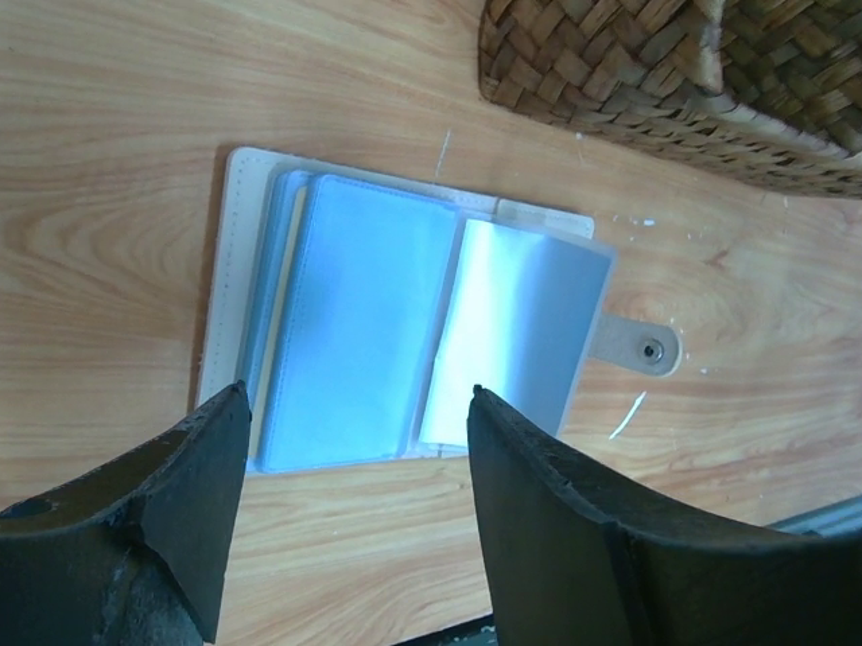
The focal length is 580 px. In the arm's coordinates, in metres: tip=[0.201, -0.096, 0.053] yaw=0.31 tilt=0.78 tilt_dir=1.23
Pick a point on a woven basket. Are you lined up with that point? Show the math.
Woven basket: at (764, 90)
Going straight down, the gripper lands at: (299, 355)
Error right in the image: about 0.182 m
Error up in the image: about 0.086 m
Image right, in the arm's axes = (cos(yaw), sin(yaw)) = (cos(0.31), sin(0.31)) = (0.952, 0.305)
Image up, in the arm's axes = (-sin(yaw), cos(yaw)) = (-0.305, 0.952)
Move = error right * image right + error up * image up = 0.182 * (0.952, 0.305) + 0.086 * (-0.305, 0.952) = (0.147, 0.137) m
Target = tip + move = (0.201, -0.096) + (0.147, 0.137) = (0.348, 0.041) m
Distance to move = sqrt(0.147^2 + 0.137^2) = 0.201 m
Lined up (within 0.02 m)? 0.201 >= 0.02, so no
